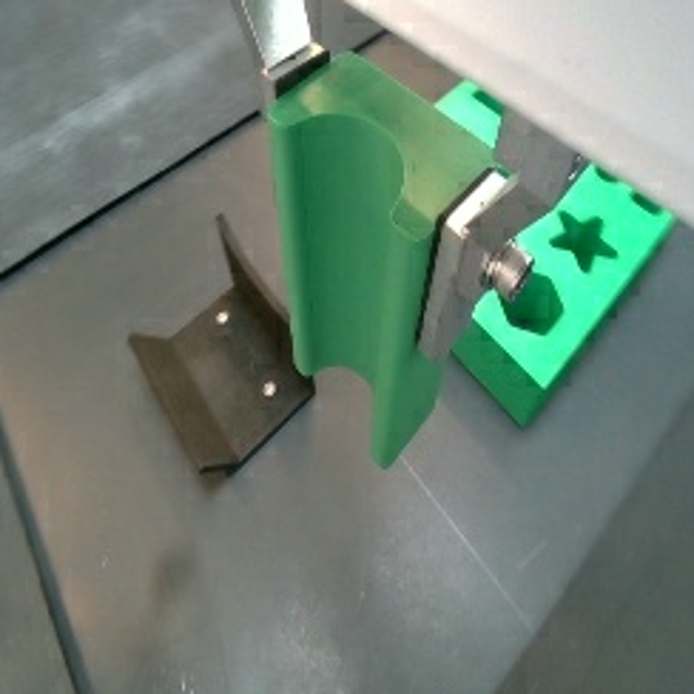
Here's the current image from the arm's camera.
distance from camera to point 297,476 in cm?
~35.0 centimetres
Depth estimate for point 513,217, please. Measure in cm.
~9.9 centimetres
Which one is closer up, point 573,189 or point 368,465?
point 368,465
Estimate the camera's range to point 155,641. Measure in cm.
~30.0 centimetres
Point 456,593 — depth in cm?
~31.2 centimetres
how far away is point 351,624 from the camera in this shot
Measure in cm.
~30.4 centimetres
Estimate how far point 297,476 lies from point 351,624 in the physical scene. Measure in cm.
~9.1 centimetres
